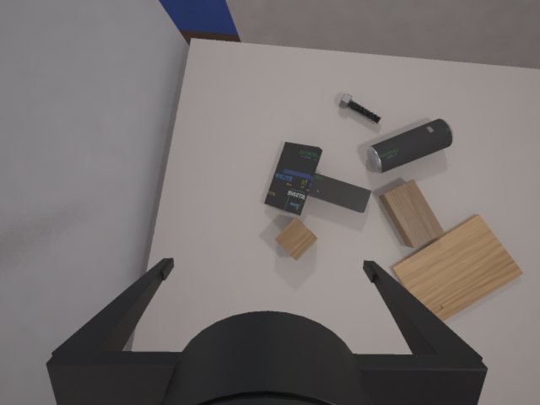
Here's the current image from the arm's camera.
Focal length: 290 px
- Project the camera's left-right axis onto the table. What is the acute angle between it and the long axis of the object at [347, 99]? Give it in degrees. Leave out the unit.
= 34
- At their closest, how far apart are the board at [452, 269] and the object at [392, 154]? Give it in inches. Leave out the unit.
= 5
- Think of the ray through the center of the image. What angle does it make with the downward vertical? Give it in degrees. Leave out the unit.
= 9
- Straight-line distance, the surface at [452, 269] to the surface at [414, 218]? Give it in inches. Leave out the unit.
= 5
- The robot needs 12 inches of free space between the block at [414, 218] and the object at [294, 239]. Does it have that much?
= No.
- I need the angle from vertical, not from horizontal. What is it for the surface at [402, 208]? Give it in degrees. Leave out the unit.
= 90
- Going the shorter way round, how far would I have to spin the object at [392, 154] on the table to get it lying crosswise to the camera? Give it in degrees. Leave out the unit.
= 21
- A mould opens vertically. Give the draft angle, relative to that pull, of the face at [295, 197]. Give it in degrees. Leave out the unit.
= 63
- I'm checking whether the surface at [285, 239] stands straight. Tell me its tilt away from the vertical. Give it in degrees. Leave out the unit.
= 90
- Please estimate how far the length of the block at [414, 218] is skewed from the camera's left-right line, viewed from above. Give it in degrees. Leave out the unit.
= 63
